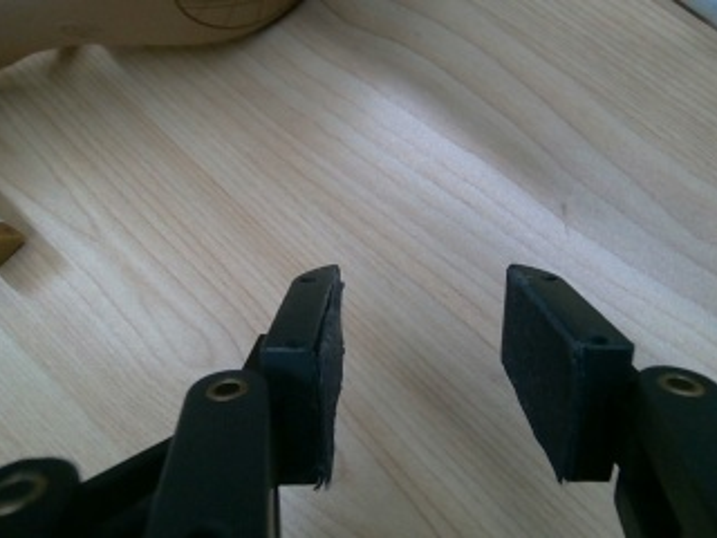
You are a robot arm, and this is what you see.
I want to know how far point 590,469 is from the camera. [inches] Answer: 3 inches, roughly.
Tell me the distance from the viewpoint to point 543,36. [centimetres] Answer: Its depth is about 16 centimetres.
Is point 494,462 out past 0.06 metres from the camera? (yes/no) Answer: yes
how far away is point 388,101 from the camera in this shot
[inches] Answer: The camera is 6 inches from point 388,101.
